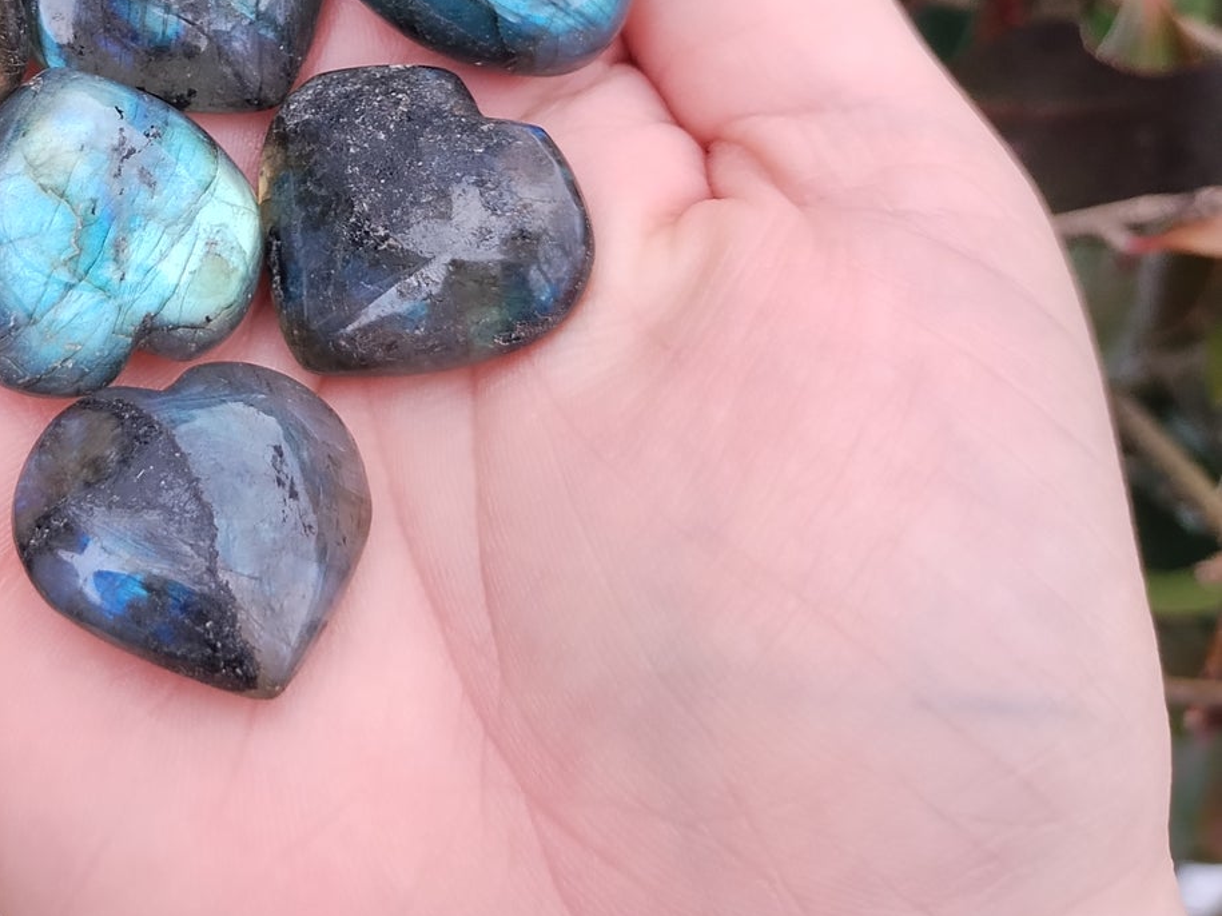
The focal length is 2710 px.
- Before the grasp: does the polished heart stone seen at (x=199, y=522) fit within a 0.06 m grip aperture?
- yep
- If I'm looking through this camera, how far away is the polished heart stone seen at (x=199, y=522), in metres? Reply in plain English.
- Close to 0.237 m.
